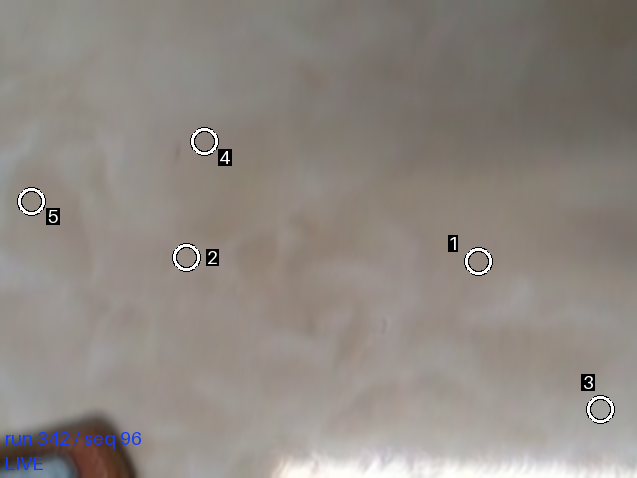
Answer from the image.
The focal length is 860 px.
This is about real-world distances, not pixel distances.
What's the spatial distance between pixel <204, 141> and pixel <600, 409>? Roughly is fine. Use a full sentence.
Taking depth into account, pixel <204, 141> and pixel <600, 409> are 0.08 m apart.
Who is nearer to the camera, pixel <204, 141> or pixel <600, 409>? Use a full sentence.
Of pixel <204, 141> and pixel <600, 409>, the shallower in depth is pixel <600, 409>.
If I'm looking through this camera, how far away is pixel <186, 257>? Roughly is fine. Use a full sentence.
The estimated depth of pixel <186, 257> from the camera is 0.16 m.
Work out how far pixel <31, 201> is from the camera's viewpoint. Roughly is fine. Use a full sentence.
The distance between the camera and pixel <31, 201> comes out to 0.18 m.
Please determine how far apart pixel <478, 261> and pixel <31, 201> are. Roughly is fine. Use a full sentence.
In the real scene, pixel <478, 261> and pixel <31, 201> are separated by 0.09 m, point to point.
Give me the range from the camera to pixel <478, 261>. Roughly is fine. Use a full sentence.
Seen from the camera, pixel <478, 261> lies at a depth of 0.14 m.
